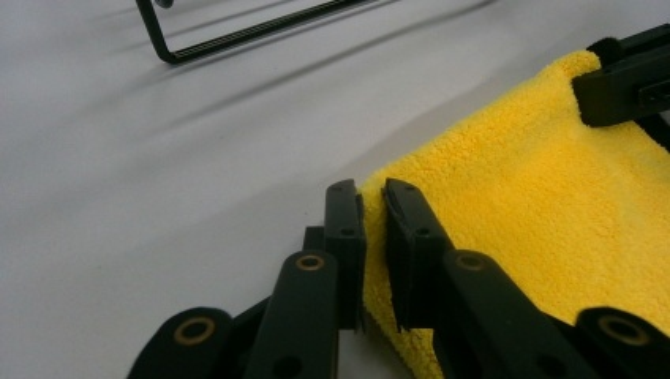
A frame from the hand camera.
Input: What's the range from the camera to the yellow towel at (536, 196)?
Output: approx. 11.6cm
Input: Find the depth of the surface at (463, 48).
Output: approx. 17.0cm
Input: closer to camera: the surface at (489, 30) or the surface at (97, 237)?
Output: the surface at (97, 237)
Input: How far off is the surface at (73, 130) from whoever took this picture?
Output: approx. 11.3cm
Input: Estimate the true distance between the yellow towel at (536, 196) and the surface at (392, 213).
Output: approx. 6.1cm
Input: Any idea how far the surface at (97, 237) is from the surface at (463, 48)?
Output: approx. 17.3cm
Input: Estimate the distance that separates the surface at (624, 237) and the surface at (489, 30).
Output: approx. 12.4cm
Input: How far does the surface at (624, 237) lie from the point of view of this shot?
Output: approx. 10.6cm
